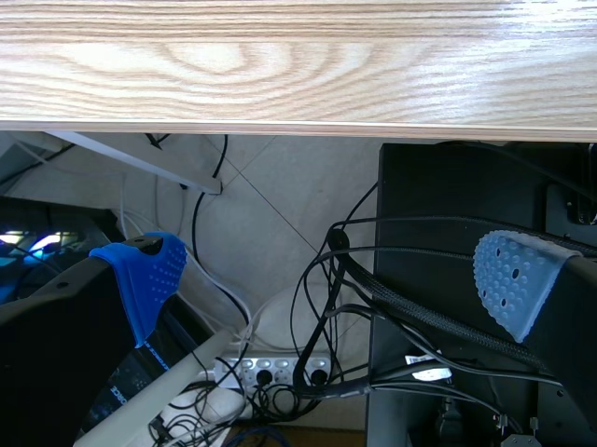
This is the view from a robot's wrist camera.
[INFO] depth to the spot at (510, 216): 37 cm
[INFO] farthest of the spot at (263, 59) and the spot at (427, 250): the spot at (427, 250)
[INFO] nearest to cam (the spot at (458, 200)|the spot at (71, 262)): the spot at (458, 200)
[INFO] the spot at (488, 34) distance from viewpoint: 15 cm
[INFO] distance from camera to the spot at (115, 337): 8 cm
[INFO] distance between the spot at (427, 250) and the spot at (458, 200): 9 cm
